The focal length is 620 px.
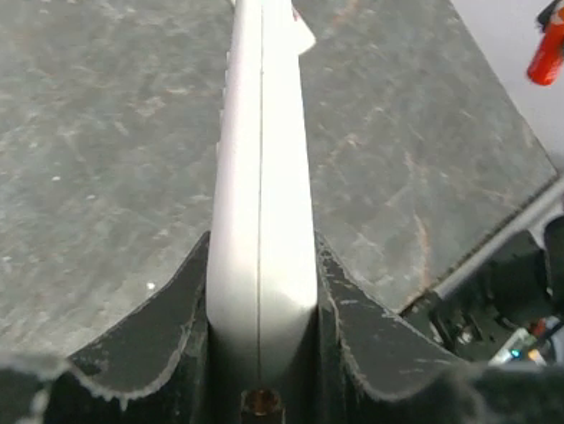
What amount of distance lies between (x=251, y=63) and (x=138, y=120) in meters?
0.35

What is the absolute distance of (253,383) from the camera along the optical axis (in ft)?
0.31

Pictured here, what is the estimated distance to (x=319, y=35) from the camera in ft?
2.02

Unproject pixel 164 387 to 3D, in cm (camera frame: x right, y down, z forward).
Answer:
(-1.2, 1.7, 6.3)

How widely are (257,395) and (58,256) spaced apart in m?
0.33

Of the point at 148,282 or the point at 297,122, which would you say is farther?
the point at 148,282

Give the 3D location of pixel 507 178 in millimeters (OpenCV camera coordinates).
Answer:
(261, -39, 719)

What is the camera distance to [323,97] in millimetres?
589

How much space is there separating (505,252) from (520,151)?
16.3 cm

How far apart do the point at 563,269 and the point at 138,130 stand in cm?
36.4

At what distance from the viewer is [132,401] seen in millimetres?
46

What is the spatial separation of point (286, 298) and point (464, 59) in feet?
2.39

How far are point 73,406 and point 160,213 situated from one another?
415 millimetres

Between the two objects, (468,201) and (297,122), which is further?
(468,201)

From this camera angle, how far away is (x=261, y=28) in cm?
14.9

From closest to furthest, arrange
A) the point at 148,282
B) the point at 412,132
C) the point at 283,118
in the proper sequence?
the point at 283,118, the point at 148,282, the point at 412,132

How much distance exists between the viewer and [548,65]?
20.9 cm

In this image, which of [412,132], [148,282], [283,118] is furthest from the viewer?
[412,132]

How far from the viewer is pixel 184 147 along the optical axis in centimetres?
48.0

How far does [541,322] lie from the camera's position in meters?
0.63

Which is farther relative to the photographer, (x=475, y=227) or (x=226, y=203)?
(x=475, y=227)

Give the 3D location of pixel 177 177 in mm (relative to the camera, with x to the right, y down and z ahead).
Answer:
(-80, -27, 467)

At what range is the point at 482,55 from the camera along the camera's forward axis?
783 mm
